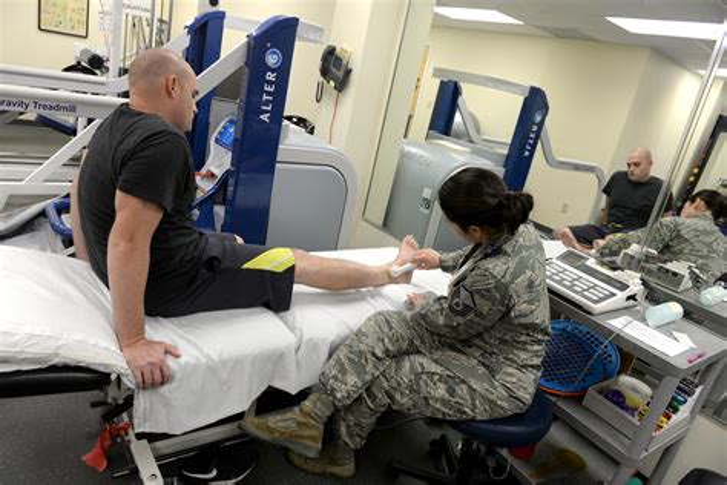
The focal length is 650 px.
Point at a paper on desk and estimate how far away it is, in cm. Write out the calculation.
Location: (654, 338)
Edges: (625, 324), (684, 350)
Apparent span = √((684 − 625)² + (350 − 324)²) = 64 px
True span ≈ 22.0 cm
Depth = focal length × true span ÷ apparent span = 650 × 22.0 ÷ 64 = 223.4 cm
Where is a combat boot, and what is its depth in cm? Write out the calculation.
Location: (293, 425)
Edges: (244, 430), (332, 412)
Apparent span = √((332 − 244)² + (430 − 412)²) = 90 px
True span ≈ 29.4 cm
Depth = focal length × true span ÷ apparent span = 650 × 29.4 ÷ 90 = 212.3 cm
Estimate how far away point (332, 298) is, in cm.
243.0
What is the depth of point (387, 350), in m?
2.188
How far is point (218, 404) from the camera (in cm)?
197.3
